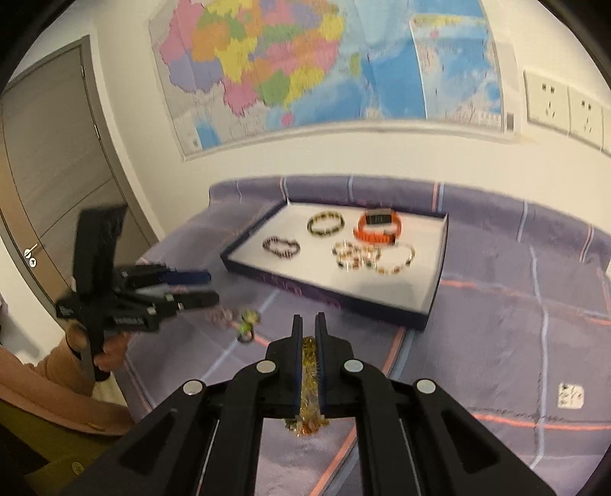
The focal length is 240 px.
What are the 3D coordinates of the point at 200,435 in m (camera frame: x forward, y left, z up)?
(0.047, 0.030, -0.048)

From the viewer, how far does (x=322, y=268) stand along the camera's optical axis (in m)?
0.310

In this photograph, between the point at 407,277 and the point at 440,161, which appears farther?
the point at 440,161

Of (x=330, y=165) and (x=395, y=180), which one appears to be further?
(x=330, y=165)

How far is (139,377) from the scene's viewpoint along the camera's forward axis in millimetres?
224

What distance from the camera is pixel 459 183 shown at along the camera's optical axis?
323 mm

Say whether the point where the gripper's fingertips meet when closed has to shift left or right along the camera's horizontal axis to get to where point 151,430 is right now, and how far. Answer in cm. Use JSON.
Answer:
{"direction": "left", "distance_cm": 4.2}

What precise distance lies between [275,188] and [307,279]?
321mm

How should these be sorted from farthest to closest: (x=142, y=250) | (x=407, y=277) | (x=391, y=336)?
(x=142, y=250) > (x=407, y=277) > (x=391, y=336)

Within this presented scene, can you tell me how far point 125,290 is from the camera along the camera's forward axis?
171 mm

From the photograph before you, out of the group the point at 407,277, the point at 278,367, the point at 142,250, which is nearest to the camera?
the point at 278,367

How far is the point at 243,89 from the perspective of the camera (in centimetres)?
41.3

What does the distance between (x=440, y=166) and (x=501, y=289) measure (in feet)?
0.761

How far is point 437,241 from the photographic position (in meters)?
0.295

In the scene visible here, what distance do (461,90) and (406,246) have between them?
0.269 m

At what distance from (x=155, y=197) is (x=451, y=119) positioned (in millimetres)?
1370

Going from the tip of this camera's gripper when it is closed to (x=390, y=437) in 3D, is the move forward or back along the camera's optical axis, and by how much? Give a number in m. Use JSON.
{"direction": "back", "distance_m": 0.088}

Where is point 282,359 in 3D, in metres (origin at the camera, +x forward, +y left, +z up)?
(0.080, 0.009, -0.035)

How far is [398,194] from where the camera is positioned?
0.384 meters

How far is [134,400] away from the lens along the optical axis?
197 mm

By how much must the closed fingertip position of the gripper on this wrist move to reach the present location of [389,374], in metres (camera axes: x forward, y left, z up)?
(0.053, -0.072, -0.061)

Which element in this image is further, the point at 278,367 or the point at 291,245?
the point at 291,245

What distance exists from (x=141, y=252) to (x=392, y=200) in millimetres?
1506

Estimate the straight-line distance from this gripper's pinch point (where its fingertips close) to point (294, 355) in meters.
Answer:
0.048

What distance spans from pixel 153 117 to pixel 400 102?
2.983 ft

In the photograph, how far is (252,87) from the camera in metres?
0.400

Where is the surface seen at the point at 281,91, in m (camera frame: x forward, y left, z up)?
(0.381, 0.052, 0.353)
